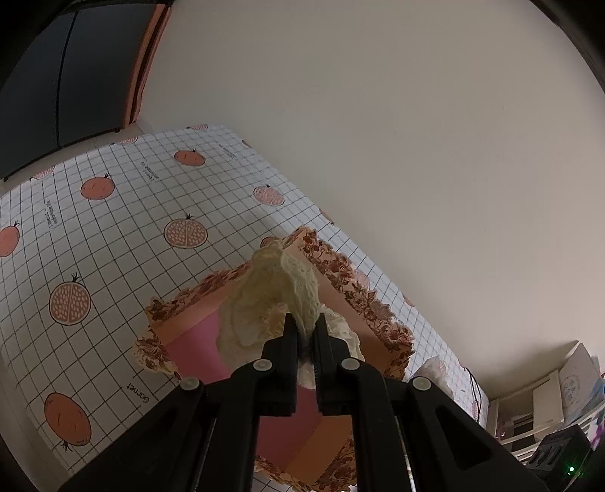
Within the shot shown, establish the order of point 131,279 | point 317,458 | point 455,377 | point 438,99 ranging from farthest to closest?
1. point 455,377
2. point 438,99
3. point 131,279
4. point 317,458

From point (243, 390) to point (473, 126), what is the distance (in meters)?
0.582

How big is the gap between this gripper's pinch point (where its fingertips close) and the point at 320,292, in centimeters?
21.7

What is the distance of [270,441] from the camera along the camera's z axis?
0.721 ft

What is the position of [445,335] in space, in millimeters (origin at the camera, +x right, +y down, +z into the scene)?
(432, 225, 579)

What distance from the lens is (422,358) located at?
454 mm

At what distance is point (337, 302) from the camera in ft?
1.103

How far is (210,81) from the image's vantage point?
614 millimetres

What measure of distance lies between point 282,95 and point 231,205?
1.232 feet

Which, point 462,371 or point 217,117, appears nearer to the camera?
point 462,371

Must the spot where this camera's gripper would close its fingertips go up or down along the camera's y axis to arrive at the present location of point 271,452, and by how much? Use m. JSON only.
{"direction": "down", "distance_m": 0.200}

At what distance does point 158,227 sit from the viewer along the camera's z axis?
0.318 meters

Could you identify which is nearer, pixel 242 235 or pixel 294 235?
pixel 294 235

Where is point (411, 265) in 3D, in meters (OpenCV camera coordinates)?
(0.286, 0.014, 0.561)

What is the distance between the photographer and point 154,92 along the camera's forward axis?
0.797 m

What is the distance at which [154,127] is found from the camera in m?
0.884

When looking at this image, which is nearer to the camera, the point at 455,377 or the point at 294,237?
the point at 294,237

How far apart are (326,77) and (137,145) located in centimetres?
48.1

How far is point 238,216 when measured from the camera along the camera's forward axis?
418mm

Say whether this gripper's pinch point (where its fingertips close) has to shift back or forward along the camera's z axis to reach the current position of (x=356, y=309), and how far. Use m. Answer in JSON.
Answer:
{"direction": "forward", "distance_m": 0.192}

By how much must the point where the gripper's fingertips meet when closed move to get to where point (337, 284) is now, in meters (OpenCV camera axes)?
(0.051, -0.001, 0.194)

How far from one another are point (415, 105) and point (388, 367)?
52.4cm

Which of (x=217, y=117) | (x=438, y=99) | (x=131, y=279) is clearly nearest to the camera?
(x=131, y=279)

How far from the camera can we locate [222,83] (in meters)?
0.597

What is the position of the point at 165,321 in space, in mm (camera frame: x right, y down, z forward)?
(-126, 57, 186)

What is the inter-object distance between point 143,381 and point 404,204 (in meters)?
0.595

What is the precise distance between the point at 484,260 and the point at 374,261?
0.304 metres
